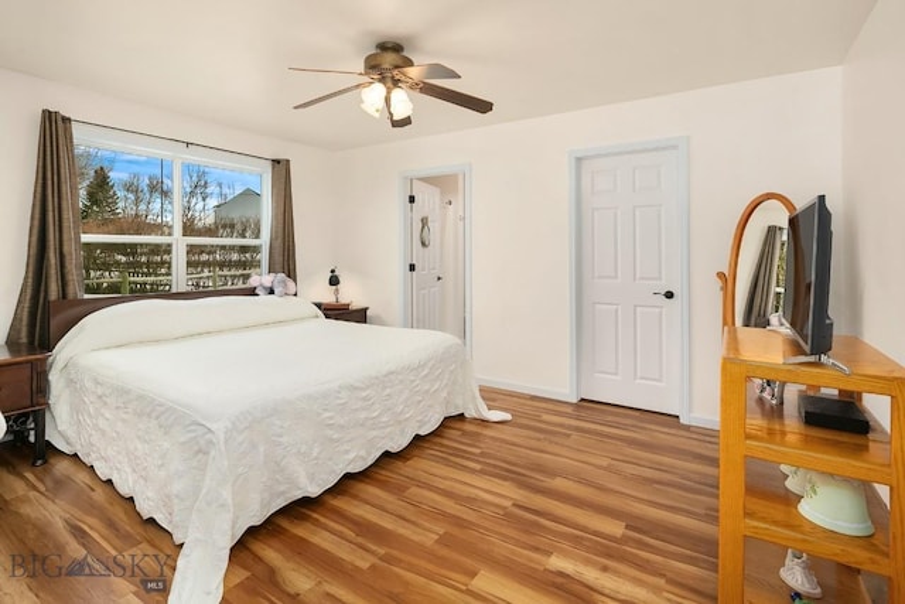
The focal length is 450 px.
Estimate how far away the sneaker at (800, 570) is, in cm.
147.4
